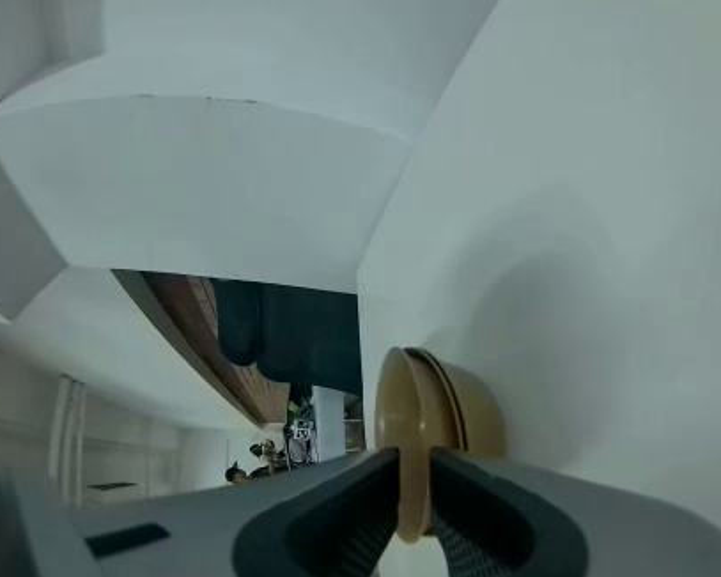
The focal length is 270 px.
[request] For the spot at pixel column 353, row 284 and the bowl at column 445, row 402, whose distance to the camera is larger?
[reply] Looking at the spot at pixel column 353, row 284 and the bowl at column 445, row 402, the one further back is the spot at pixel column 353, row 284.
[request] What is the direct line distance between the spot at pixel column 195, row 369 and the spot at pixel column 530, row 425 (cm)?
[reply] A string stretched from the spot at pixel column 195, row 369 to the spot at pixel column 530, row 425 would measure 170.3 cm.
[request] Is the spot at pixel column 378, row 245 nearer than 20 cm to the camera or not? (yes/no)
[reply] no
